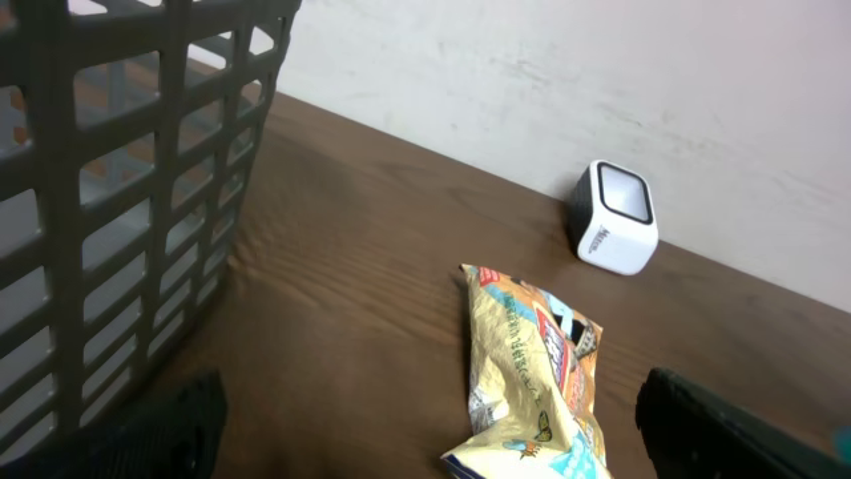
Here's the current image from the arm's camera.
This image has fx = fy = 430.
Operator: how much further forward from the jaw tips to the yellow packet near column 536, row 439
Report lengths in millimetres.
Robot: That'd be 81 millimetres.
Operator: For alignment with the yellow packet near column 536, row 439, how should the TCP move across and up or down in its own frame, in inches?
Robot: It's 2.2 inches right and 4.5 inches down in the gripper's frame.
